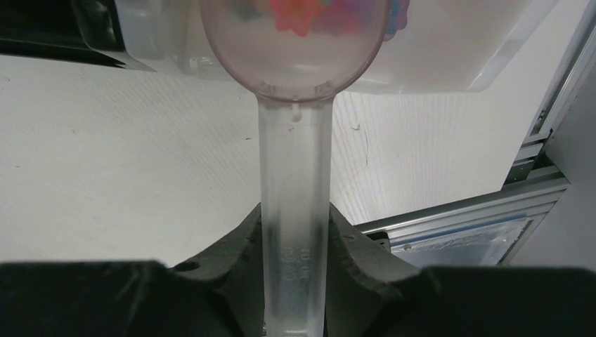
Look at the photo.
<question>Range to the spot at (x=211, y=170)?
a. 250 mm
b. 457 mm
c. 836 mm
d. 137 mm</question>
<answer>a</answer>
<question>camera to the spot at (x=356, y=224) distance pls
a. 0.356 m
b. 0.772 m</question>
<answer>a</answer>
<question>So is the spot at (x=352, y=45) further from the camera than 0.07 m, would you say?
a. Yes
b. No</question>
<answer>a</answer>
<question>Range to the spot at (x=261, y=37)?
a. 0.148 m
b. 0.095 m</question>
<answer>b</answer>
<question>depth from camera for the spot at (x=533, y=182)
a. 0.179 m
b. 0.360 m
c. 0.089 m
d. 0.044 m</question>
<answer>b</answer>
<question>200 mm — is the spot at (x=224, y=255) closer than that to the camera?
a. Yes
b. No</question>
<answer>a</answer>
